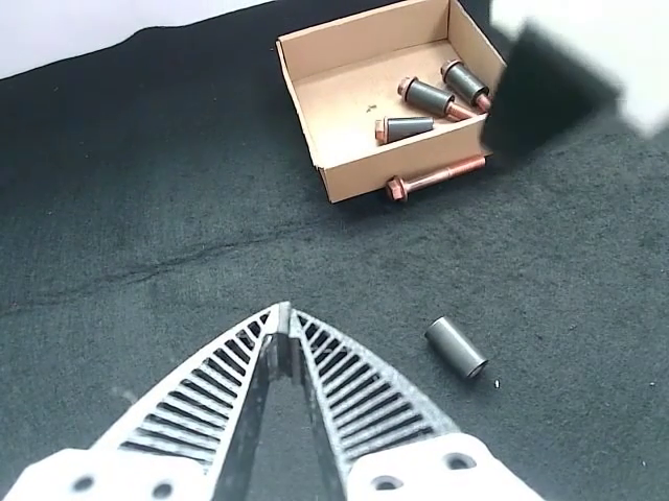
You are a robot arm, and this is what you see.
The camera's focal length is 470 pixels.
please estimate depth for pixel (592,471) 26.1 centimeters
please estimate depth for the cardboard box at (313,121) 44.6 centimeters
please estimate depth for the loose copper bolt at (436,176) 39.6 centimeters
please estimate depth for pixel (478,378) 29.8 centimeters
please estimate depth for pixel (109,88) 51.3 centimeters
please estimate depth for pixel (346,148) 42.2 centimeters
